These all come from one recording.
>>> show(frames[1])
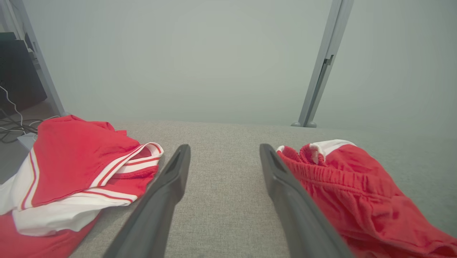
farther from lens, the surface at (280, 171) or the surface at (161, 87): the surface at (161, 87)
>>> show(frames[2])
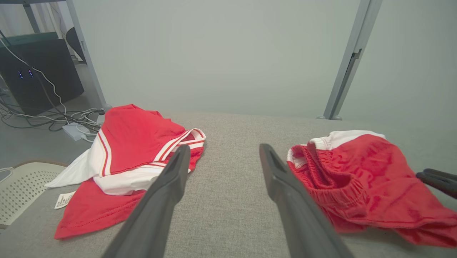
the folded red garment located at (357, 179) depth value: 16.7 centimetres
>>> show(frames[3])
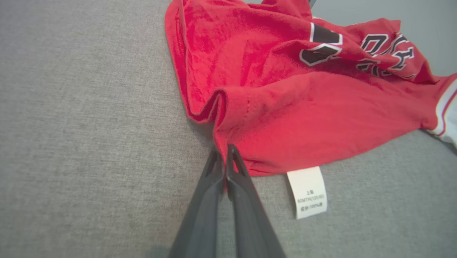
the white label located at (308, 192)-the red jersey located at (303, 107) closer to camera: the white label
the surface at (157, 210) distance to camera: 9.8 centimetres
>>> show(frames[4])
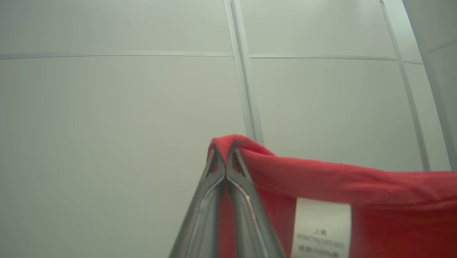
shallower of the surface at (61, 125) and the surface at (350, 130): the surface at (61, 125)
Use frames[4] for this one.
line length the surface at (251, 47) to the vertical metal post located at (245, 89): 18.8 centimetres
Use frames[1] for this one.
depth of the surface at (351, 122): 75.2 centimetres
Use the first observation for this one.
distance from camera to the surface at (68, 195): 19.8 centimetres
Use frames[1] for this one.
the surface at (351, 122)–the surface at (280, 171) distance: 84.5 centimetres
